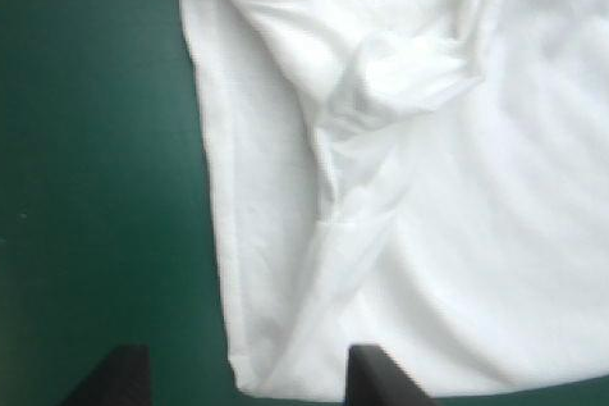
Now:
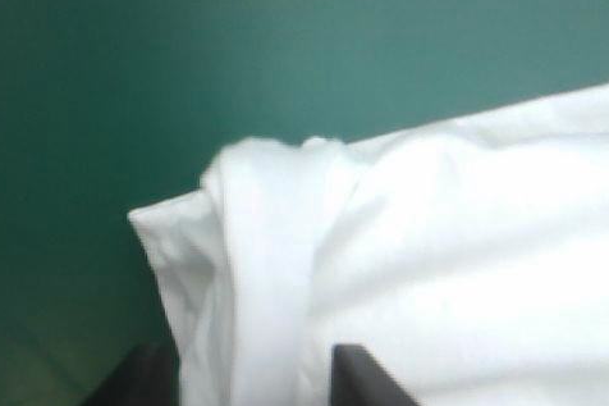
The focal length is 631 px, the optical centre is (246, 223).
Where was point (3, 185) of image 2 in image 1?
out of view
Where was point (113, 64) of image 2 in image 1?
out of view
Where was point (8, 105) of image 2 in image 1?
out of view
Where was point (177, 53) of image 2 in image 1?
out of view
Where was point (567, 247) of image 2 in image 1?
out of view
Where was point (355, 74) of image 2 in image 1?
out of view
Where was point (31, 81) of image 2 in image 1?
out of view
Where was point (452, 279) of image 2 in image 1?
out of view
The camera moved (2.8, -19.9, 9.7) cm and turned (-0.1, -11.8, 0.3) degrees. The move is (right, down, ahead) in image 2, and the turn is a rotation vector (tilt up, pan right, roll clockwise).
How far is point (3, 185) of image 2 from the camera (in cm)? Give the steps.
Same point in image 1: out of view, so can't triangulate
Depth by eye ≈ 17.9 cm
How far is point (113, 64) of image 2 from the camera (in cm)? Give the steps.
Same point in image 1: out of view, so can't triangulate
Depth by eye ≈ 17.3 cm
